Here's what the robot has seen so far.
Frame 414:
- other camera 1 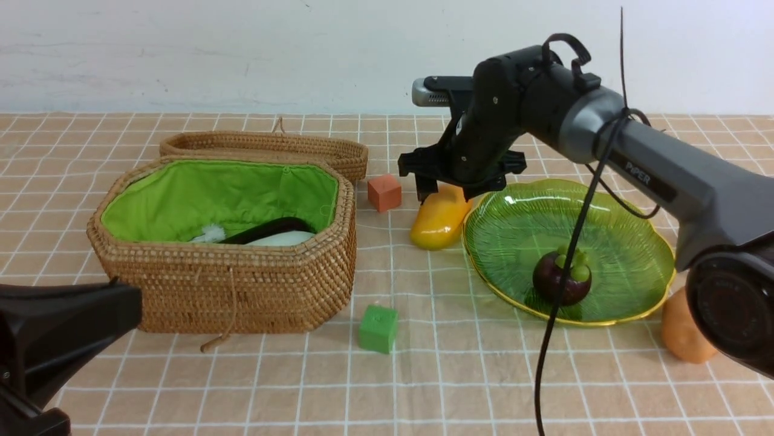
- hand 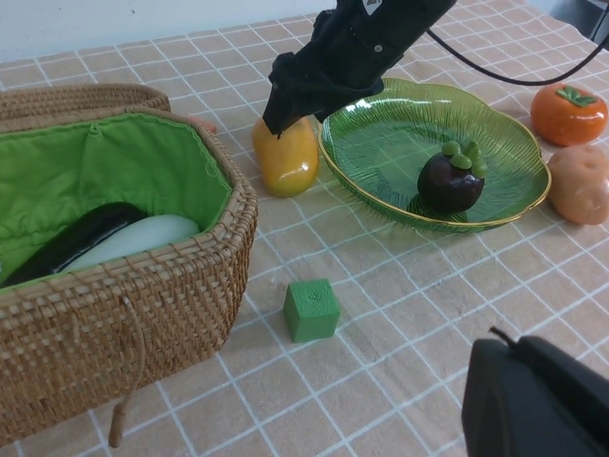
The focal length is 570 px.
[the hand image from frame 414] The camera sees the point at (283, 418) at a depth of 16.4 inches.
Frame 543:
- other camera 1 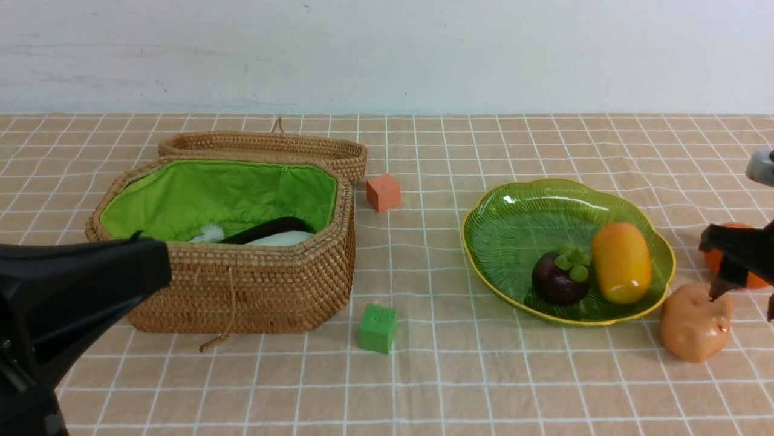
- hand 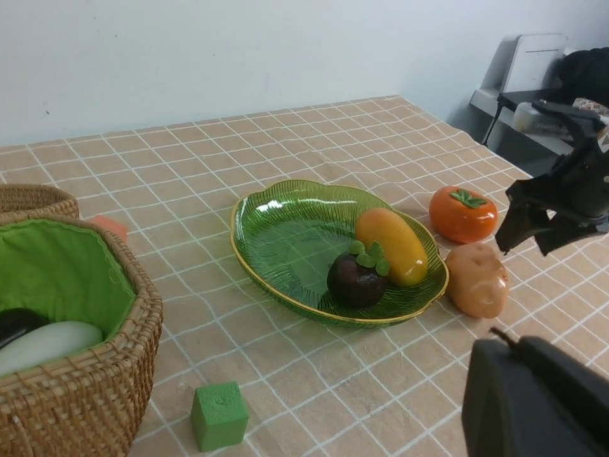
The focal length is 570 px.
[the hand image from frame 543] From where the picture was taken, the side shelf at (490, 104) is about 52.4 inches away.
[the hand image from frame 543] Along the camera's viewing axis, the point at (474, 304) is 25.1 inches out.
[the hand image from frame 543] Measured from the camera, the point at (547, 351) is 4.2 inches away.
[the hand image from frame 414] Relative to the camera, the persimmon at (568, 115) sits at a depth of 27.4 inches.
